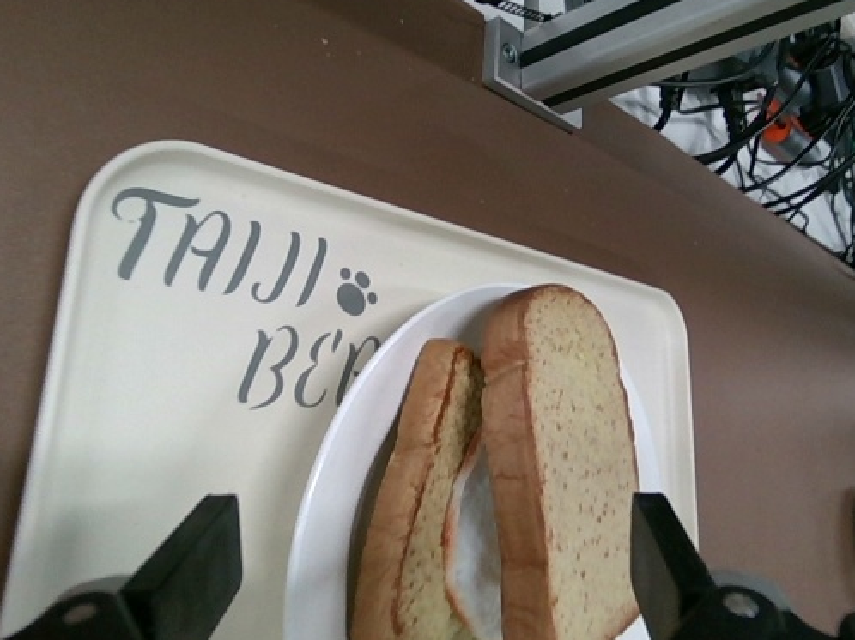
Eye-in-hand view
Q: Would you need to slide right to line up with the plate seen at (323, 567)? Yes or no?
A: no
Q: If the gripper were to line up with the top slice seen at (560, 472), would it shift left or right?
A: Right, I think.
Q: vertical offset, wrist-cam image, gripper line to the plate seen at (323, 567)
Measure in cm.
A: Moving 4.4 centimeters down aligns it.
Q: Work out how far the plate seen at (323, 567) is from the camera's viewpoint. Measure in cm.
A: That's 21.7 centimeters.
